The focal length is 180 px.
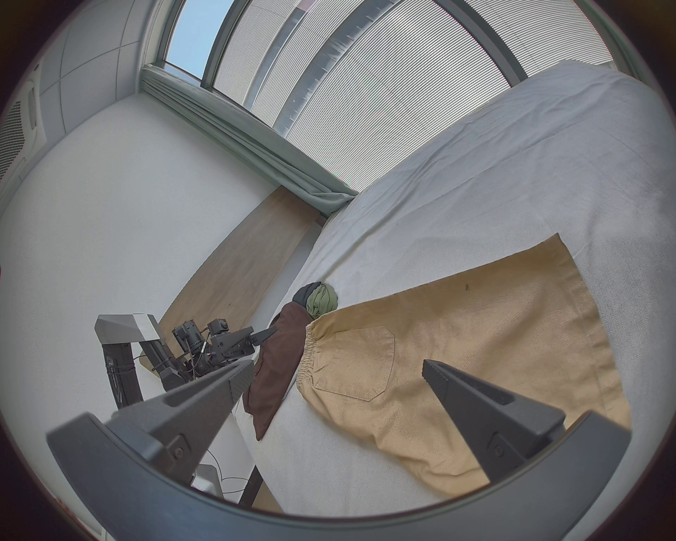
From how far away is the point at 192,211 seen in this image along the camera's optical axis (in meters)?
0.920

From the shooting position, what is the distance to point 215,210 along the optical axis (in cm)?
101.3

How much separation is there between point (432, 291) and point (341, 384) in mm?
206

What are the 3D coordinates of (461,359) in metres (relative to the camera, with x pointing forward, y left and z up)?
(0.167, -0.138, -0.097)

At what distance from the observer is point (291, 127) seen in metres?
1.054

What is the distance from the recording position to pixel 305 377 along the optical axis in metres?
0.334

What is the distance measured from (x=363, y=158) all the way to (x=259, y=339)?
4.028ft

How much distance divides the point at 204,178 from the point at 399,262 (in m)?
1.378

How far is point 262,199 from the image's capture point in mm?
1218

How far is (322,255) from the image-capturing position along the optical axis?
92.0 centimetres

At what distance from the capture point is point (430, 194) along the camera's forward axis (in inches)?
18.27

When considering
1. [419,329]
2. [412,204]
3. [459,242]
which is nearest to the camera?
[419,329]

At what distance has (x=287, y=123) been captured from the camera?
3.417ft

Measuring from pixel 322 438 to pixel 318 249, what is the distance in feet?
3.019

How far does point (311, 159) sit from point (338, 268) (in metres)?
0.910

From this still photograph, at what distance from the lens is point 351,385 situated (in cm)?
26.1

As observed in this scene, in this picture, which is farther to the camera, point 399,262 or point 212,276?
point 212,276

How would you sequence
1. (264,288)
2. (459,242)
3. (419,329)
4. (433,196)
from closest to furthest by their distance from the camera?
(419,329)
(459,242)
(433,196)
(264,288)

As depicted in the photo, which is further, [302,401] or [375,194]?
[375,194]

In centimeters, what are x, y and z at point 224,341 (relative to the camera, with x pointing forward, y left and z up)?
(29.0, 20.6, -12.9)

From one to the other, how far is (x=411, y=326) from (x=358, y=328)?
104mm

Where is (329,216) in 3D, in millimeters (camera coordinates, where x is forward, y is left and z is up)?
(1439, 64, 443)

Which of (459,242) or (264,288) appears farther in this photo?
(264,288)
